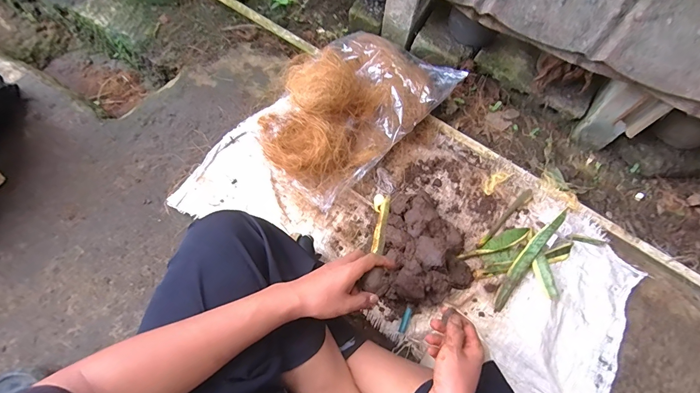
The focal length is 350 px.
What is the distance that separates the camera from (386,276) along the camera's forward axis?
710 millimetres

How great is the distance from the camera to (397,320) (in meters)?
0.685

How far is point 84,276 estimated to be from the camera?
0.690m

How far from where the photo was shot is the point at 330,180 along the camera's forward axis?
0.736 metres

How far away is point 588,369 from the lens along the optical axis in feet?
2.202

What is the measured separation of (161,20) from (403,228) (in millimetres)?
891

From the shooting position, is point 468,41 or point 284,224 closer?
point 284,224

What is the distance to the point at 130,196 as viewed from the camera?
763 mm

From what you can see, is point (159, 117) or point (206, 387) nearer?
point (206, 387)

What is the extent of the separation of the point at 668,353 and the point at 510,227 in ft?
1.247

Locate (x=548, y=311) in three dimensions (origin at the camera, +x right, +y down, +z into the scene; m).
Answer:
(0.394, 0.228, 0.684)

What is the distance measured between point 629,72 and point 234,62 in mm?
851

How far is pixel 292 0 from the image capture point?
3.295ft

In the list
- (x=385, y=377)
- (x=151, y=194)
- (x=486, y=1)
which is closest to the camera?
(x=385, y=377)

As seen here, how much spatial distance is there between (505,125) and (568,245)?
31.7 cm

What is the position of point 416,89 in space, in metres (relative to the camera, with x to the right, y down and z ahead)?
(0.151, -0.242, 0.780)

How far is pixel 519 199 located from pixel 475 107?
0.850ft

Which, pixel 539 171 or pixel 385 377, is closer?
pixel 385 377

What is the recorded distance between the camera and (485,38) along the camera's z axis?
2.891 ft

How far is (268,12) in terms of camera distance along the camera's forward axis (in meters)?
1.000

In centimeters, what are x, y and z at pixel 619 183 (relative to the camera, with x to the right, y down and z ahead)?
(63.8, -3.0, 81.4)

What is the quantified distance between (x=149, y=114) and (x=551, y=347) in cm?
102.2

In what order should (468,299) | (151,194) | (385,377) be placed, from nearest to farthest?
(385,377) → (468,299) → (151,194)
